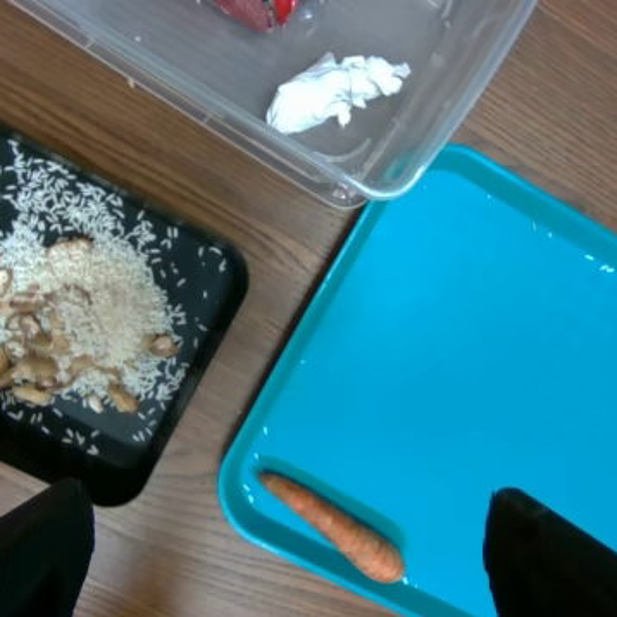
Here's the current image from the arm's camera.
Q1. Tell me the along-axis distance from the gripper's tips to the teal tray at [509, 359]. A rough figure will do.
A1. Around 27 centimetres to go.

Q2. Next target the carrot: what gripper-frame move gets the fingertips there? A rough figure will do.
A2. Looks like 5 centimetres to the right, 24 centimetres down and 20 centimetres forward.

Q3. What lateral correction lines the TCP up with the teal tray? A rough figure will do.
A3. Close to 15 centimetres to the right.

